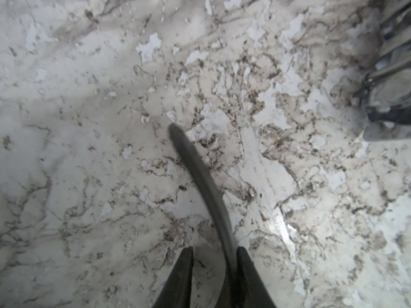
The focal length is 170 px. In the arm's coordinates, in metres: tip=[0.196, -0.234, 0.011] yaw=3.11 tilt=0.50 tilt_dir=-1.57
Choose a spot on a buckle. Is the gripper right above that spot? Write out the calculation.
Buckle: at (400, 85)
Where the gripper would land: (209, 251)
Offset right in the image: about 0.081 m
Offset up in the image: about 0.078 m
Image right, in the arm's axes = (cos(yaw), sin(yaw)) = (cos(3.11), sin(3.11)) = (-1.000, 0.032)
Image up, in the arm's axes = (-sin(yaw), cos(yaw)) = (-0.032, -1.000)
Move = offset right * image right + offset up * image up = 0.081 * (-1.000, 0.032) + 0.078 * (-0.032, -1.000) = (-0.083, -0.075) m
Target = tip + move = (0.196, -0.234) + (-0.083, -0.075) = (0.113, -0.309) m
Length of the move = sqrt((-0.083)^2 + (-0.075)^2) = 0.112 m
Lined up (within 0.02 m)? 0.112 >= 0.02, so no
